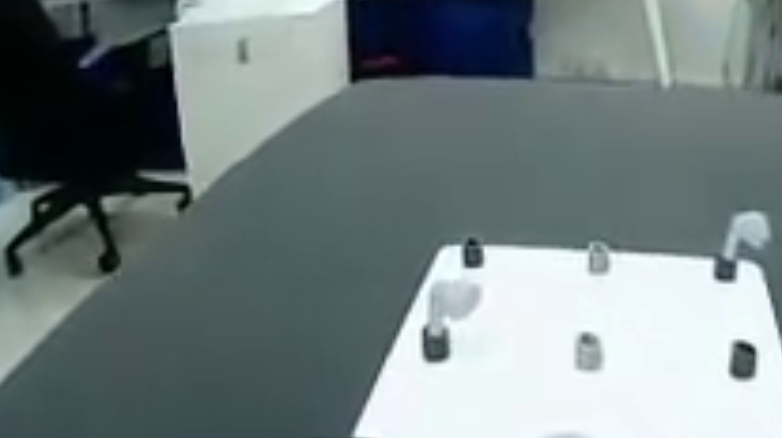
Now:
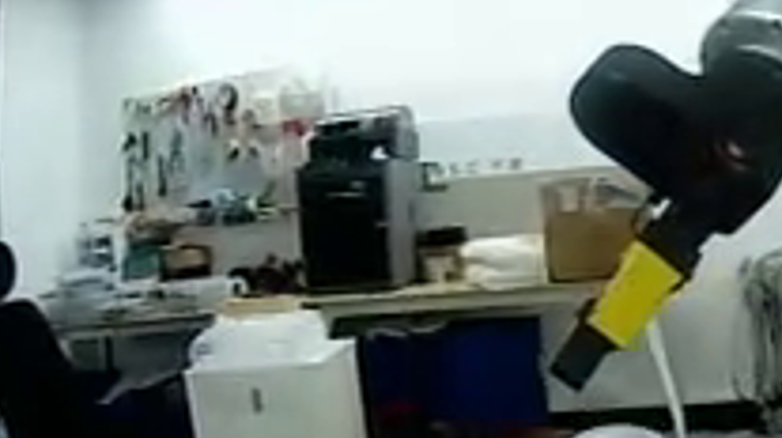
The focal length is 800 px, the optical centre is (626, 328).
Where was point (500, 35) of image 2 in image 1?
out of view
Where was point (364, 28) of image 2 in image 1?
out of view
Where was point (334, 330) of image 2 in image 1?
out of view
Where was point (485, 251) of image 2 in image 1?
out of view
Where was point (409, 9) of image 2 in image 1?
out of view
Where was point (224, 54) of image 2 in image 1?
out of view
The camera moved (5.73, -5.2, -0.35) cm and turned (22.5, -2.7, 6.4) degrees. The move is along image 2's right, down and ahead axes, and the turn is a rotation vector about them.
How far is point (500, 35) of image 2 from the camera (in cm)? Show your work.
In image 1: out of view, so can't triangulate
Depth by eye: about 309.4 cm
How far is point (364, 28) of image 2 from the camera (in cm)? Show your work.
In image 1: out of view, so can't triangulate
Depth by eye: about 311.7 cm
